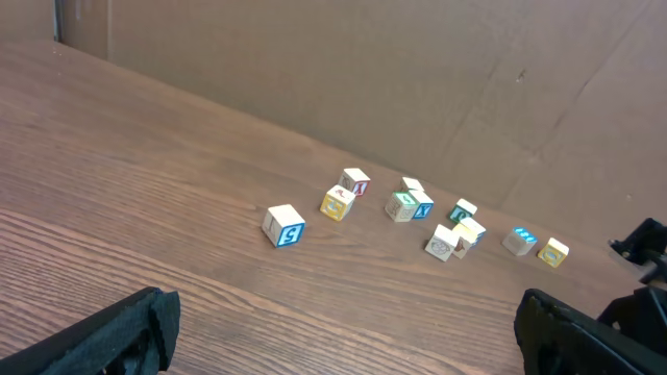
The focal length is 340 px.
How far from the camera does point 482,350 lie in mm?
332

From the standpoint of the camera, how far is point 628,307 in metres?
0.27

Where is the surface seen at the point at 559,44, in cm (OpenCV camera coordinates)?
(33.8, -21.7, 50.5)

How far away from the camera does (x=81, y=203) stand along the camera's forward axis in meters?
0.31

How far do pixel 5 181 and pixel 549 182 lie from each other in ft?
2.47

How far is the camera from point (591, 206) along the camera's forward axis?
0.62 m

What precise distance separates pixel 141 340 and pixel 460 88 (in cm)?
57.4

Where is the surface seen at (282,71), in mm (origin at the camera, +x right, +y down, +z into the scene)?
(-91, -204, 589)

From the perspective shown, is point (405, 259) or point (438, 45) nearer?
point (405, 259)

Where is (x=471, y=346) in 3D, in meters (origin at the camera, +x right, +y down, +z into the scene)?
(0.135, 0.156, 0.332)

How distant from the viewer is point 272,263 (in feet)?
1.09

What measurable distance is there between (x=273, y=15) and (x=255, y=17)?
0.102 ft

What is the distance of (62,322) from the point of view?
0.729 ft

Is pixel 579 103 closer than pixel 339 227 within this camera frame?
No

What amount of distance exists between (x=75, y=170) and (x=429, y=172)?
0.53 m

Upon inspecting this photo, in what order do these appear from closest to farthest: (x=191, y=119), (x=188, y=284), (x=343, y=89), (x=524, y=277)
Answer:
1. (x=188, y=284)
2. (x=524, y=277)
3. (x=191, y=119)
4. (x=343, y=89)

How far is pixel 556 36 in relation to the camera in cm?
50.1

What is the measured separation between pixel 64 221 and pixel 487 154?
0.60 meters

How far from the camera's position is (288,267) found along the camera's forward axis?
334mm

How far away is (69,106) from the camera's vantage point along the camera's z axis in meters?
0.43

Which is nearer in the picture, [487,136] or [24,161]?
[24,161]

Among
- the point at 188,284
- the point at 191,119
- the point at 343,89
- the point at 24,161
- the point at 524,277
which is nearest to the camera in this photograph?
the point at 188,284

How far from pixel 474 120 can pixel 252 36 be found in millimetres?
403
